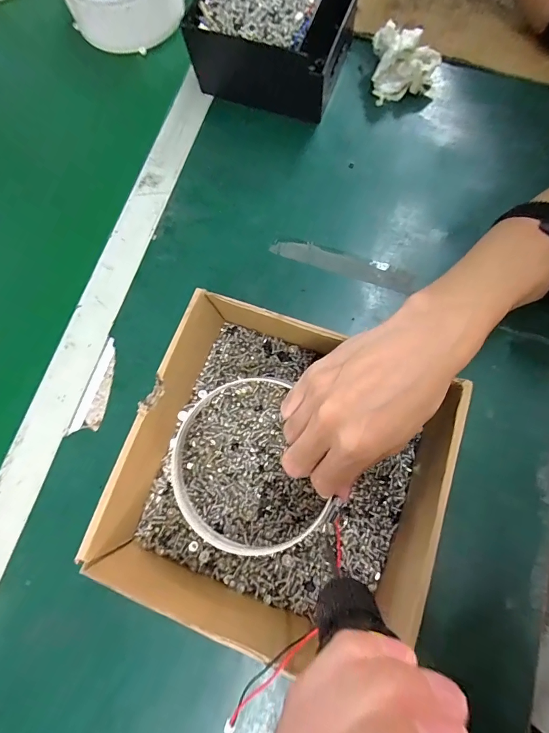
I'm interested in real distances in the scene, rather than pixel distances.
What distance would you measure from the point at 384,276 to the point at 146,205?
0.795ft

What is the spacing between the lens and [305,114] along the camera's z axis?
1.210 feet

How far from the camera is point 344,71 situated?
37.1 centimetres

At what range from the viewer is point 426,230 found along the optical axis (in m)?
0.348

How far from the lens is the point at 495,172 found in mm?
359

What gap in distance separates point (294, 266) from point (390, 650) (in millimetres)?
290

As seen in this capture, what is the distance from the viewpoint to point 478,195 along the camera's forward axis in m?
0.356

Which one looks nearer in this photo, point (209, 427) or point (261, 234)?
point (209, 427)

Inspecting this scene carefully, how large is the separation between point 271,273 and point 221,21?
245 mm

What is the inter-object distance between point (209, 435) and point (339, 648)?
0.704ft

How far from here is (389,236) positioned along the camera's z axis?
349mm

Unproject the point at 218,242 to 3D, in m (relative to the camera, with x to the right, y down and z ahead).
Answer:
(-0.054, -0.122, 0.362)

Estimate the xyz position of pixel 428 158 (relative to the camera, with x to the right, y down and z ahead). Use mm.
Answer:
(158, -215, 369)

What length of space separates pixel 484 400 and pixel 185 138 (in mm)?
385

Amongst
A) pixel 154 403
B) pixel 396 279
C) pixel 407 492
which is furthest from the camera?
pixel 396 279

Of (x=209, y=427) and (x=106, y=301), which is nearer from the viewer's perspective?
(x=209, y=427)

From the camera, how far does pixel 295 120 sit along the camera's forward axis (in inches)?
14.81

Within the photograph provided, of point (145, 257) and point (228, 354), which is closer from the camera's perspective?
point (228, 354)

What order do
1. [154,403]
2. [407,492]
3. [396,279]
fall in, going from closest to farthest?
[154,403], [407,492], [396,279]

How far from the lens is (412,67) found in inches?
13.98

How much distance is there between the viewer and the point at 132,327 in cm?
34.7

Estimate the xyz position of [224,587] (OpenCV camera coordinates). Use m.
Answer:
(-0.036, 0.157, 0.291)

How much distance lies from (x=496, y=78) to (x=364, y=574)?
49.3cm
